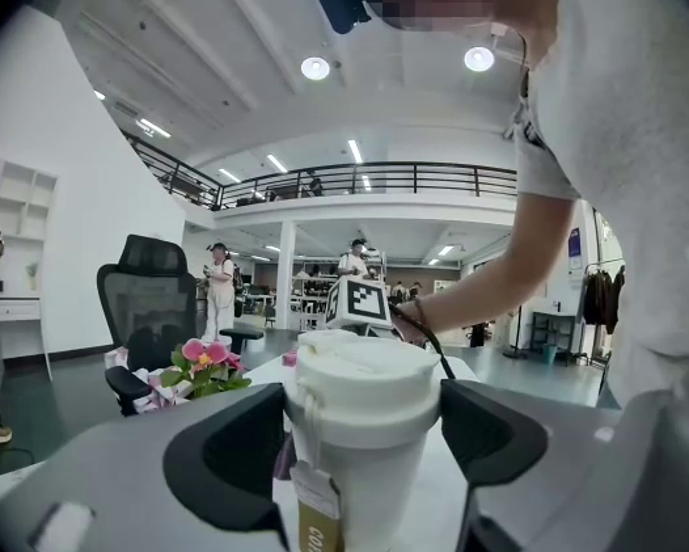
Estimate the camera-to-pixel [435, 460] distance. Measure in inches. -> ~7.4 inches
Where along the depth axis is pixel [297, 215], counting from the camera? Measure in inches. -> ~159.6 inches
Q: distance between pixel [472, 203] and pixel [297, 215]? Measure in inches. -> ~136.7 inches
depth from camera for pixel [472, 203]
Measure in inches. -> ~126.4 inches
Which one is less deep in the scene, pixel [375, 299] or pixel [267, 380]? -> Pixel [375, 299]
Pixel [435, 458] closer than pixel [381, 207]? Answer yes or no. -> Yes
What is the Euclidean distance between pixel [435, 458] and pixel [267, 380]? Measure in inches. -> ~16.7 inches
